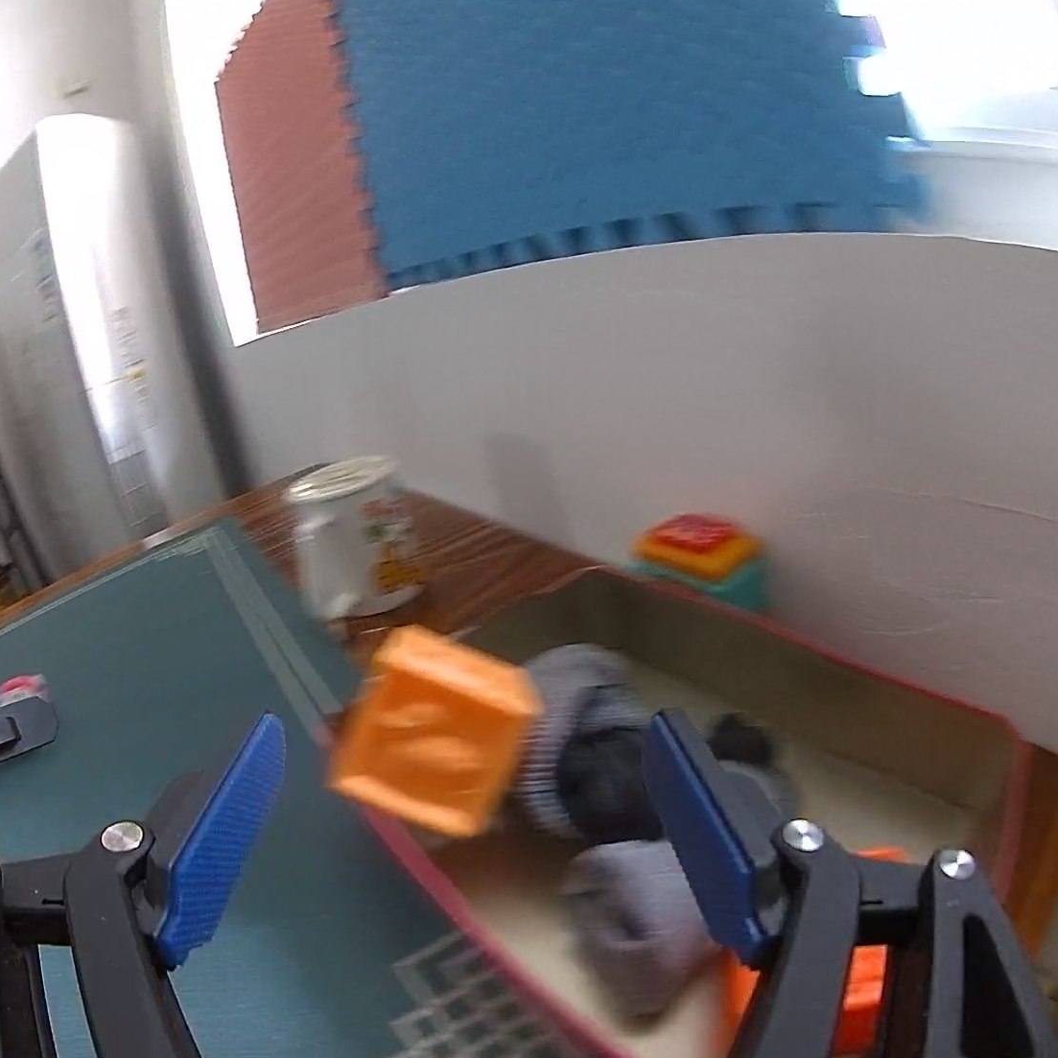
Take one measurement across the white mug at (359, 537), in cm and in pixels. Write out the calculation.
True size ≈ 8.7 cm
Edge pixels: (295, 553), (411, 525)
Apparent size = sqrt((411 - 295)^2 + (553 - 525)^2) = 119 px
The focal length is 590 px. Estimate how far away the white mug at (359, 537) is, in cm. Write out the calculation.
Distance = focal length * true size / apparent size = 590 * 8.7 / 119 = 43.1 cm
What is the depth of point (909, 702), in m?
0.178
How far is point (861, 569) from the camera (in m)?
0.249
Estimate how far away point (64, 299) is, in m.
1.021
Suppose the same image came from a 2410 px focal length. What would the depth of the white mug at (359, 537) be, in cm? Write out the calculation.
Distance = focal length * true size / apparent size = 2410 * 8.7 / 119 = 176.2 cm
